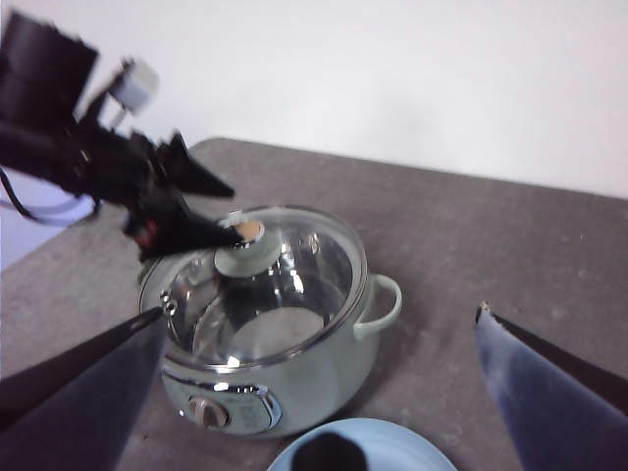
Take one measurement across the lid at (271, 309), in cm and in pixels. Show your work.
Actual size ≈ 12.0 cm
Opposite edges: (230, 247), (299, 352)
Size in pixels = sqrt((299 - 230)^2 + (352 - 247)^2) = 126 px
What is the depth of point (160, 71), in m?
1.034
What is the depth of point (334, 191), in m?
0.816
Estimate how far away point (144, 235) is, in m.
0.398
